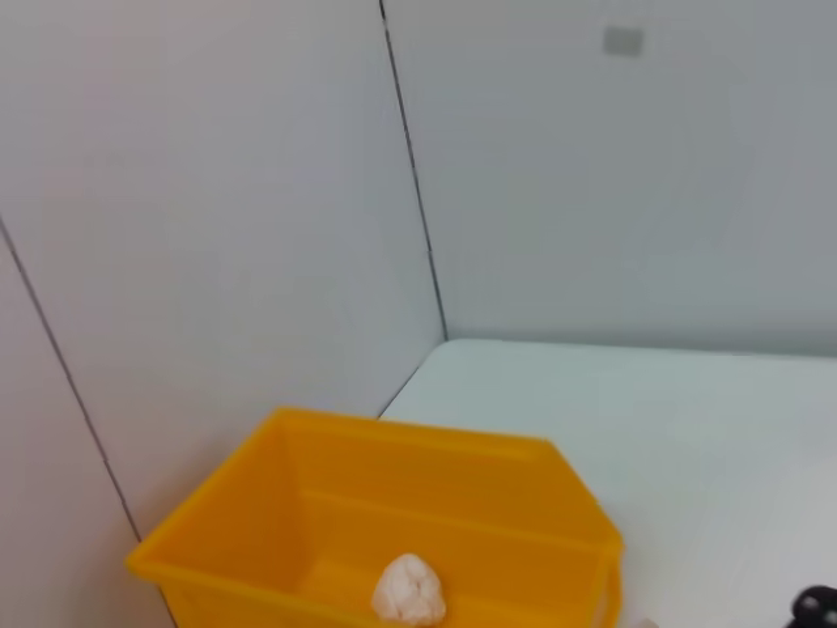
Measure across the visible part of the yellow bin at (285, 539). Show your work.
Physical span ≈ 23.5 cm
Edge pixels: (168, 518), (607, 518)
Span in the image = 607 - 168 = 439 px
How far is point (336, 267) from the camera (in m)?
0.636
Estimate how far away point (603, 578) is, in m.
0.410
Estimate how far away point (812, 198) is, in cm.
62.1
